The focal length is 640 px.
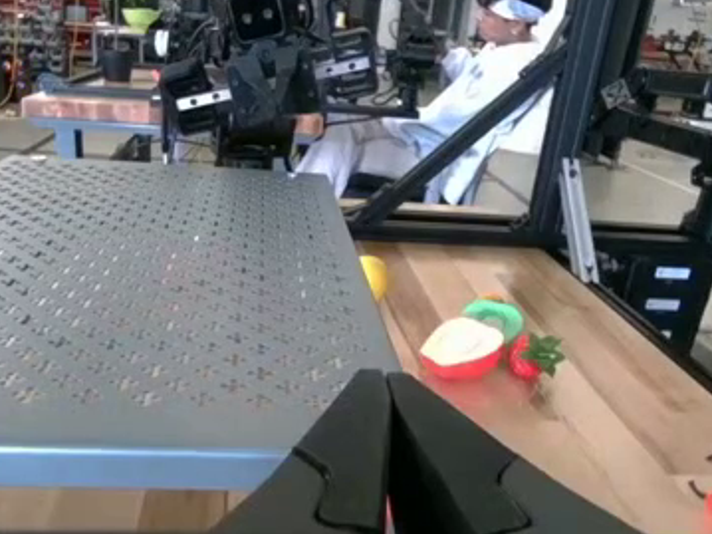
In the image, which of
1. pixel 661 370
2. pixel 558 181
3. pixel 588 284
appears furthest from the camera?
pixel 558 181

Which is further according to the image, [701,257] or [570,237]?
[701,257]

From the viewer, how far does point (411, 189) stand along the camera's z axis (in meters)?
0.796

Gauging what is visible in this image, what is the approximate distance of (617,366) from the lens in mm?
557

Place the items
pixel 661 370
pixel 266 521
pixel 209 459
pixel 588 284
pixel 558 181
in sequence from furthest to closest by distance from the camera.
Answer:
pixel 558 181 > pixel 588 284 > pixel 661 370 > pixel 209 459 > pixel 266 521

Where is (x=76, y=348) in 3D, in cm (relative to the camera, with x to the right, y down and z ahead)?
(-9.4, 2.7, 21.1)

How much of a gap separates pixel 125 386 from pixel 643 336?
1.814ft

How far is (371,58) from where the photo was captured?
57.6 centimetres

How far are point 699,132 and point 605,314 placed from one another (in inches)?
13.90

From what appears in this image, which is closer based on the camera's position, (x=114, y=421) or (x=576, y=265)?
(x=114, y=421)

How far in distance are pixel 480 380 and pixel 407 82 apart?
5.400 feet

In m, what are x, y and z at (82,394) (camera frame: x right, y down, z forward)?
(-0.082, 0.038, 0.186)

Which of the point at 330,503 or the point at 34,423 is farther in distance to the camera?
the point at 34,423

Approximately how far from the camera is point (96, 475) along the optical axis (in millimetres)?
165

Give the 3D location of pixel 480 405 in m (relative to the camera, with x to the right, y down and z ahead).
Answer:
(0.091, 0.102, 0.469)

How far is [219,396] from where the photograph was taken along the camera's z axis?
19.5 cm

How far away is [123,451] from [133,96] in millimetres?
1941

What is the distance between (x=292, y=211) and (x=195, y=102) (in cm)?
22.8

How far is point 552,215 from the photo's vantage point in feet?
2.781

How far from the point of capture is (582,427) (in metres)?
0.458

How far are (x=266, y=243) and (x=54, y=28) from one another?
15.056 feet

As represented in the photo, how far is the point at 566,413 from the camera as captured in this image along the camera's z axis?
472mm

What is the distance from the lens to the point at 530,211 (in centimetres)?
85.4
